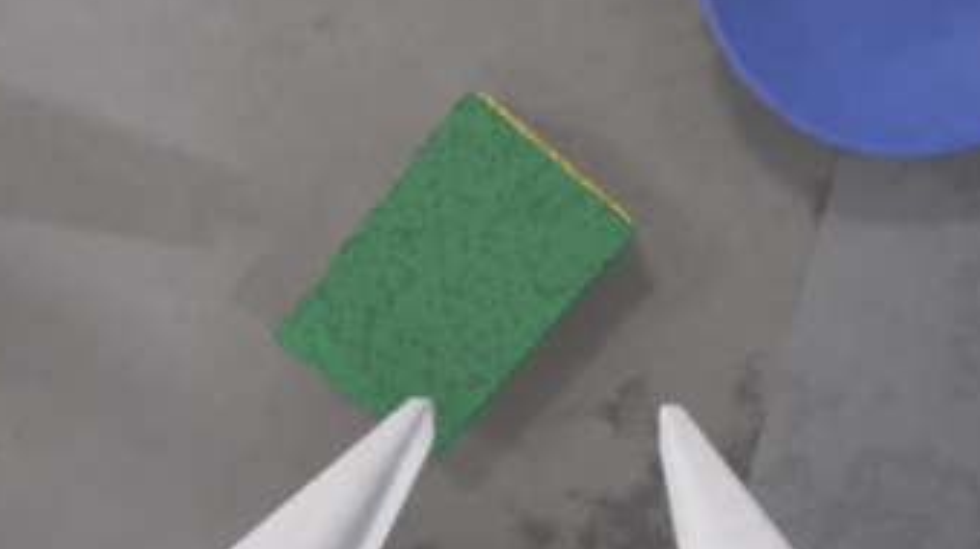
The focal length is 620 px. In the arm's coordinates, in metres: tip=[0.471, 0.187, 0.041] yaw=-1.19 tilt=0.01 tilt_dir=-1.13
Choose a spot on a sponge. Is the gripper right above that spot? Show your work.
Sponge: pixel (455, 270)
Spot straight below the gripper: (564, 297)
Offset right in the picture ≈ -0.035 m
Offset up in the picture ≈ 0.017 m
Picture right, in the arm's axes = (cos(yaw), sin(yaw)) = (cos(-1.19), sin(-1.19)) = (0.372, -0.928)
Picture up, in the arm's axes = (-sin(yaw), cos(yaw)) = (0.928, 0.372)
Move = offset right × picture right + offset up × picture up = -0.035 × (0.372, -0.928) + 0.017 × (0.928, 0.372) = (0.003, 0.039) m
New position = tip + move = (0.471, 0.187) + (0.003, 0.039) = (0.474, 0.226) m
Length of the move = √(0.003² + 0.039²) = 0.039 m
Lined up (within 0.02 m)? 0.039 ≥ 0.02, so no
